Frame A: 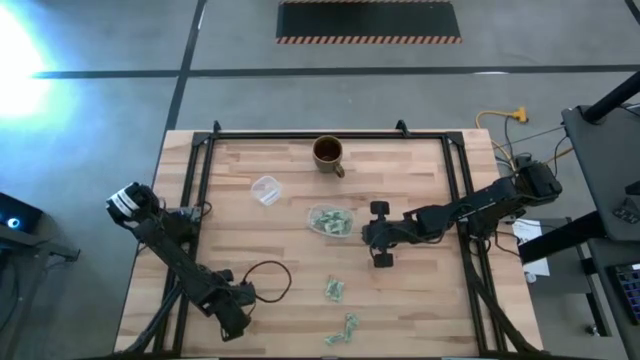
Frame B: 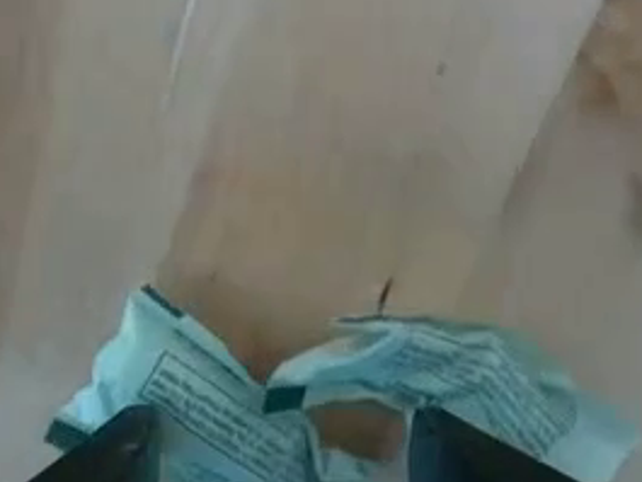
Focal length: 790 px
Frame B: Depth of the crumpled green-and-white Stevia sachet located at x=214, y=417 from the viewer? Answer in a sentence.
The depth of the crumpled green-and-white Stevia sachet located at x=214, y=417 is 104 mm.
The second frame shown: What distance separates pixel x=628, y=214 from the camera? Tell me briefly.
Measured from the camera, pixel x=628, y=214 is 128 mm away.
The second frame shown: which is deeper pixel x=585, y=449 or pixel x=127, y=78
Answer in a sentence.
Of the pair pixel x=585, y=449 and pixel x=127, y=78, the one farther out is pixel x=585, y=449.
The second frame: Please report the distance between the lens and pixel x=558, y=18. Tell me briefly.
The distance from the camera to pixel x=558, y=18 is 113 mm.
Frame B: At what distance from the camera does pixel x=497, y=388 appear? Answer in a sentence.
The distance from the camera to pixel x=497, y=388 comes out to 119 mm.
